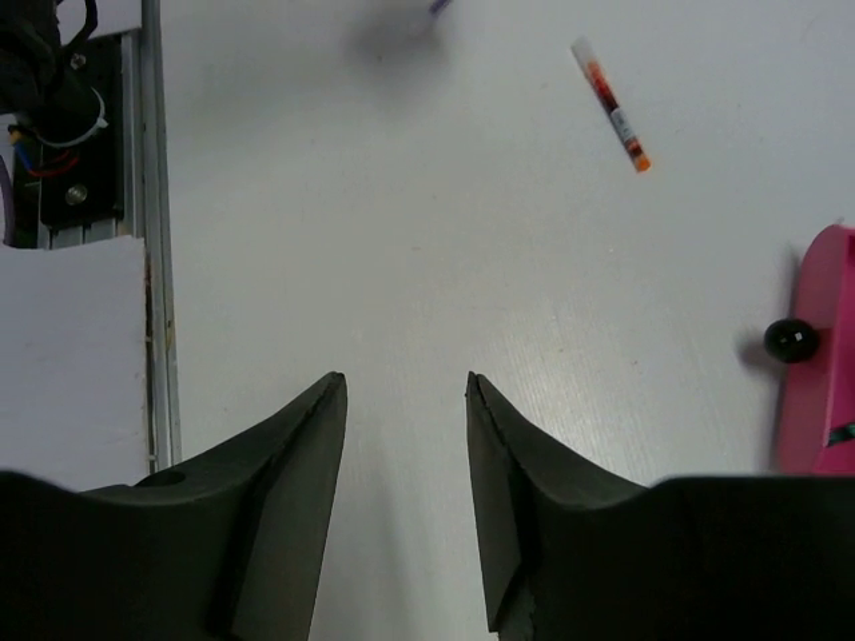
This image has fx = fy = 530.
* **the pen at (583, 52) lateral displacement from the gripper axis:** 14.4 cm right
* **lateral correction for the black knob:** 24.3 cm right
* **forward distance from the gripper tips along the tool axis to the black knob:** 12.7 cm
